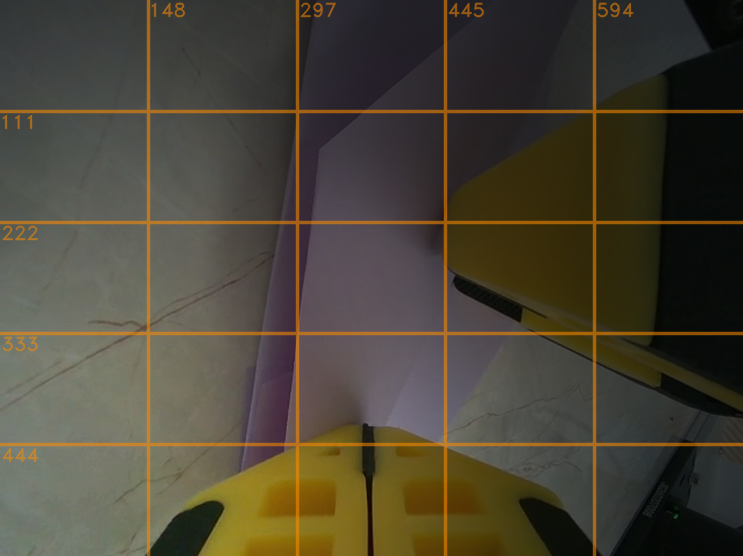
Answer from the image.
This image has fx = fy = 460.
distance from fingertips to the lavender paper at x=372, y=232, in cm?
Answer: approx. 4.7 centimeters
